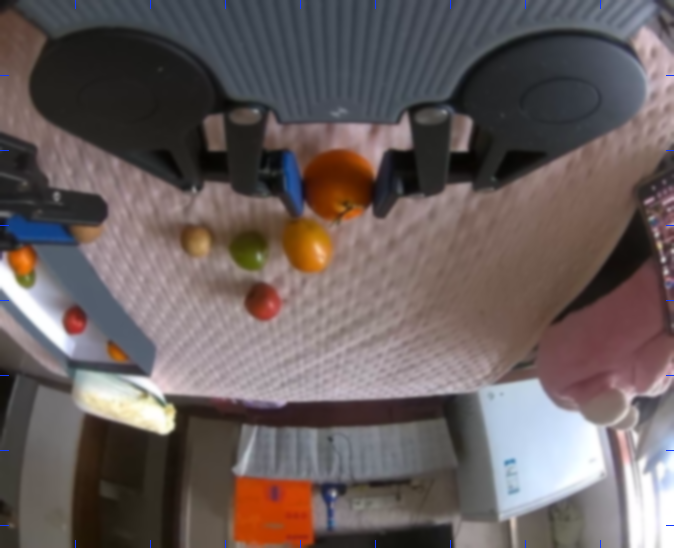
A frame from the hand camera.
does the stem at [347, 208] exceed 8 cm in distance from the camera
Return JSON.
{"result": true}
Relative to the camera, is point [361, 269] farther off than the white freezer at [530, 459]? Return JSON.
{"result": false}
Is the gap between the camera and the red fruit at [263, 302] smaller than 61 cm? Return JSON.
{"result": true}
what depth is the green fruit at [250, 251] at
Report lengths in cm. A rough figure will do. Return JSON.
{"result_cm": 22}
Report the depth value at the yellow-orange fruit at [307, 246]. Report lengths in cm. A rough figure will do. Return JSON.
{"result_cm": 21}
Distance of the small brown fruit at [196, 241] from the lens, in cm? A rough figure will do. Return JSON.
{"result_cm": 21}
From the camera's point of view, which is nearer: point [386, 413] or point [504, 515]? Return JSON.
{"result": "point [504, 515]"}
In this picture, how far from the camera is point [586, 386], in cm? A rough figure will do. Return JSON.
{"result_cm": 26}
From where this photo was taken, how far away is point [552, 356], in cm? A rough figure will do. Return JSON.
{"result_cm": 30}
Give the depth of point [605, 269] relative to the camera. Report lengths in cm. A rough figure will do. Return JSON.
{"result_cm": 24}
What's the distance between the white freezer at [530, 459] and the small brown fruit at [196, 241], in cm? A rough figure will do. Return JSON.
{"result_cm": 183}
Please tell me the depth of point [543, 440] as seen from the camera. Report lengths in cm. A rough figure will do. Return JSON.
{"result_cm": 132}
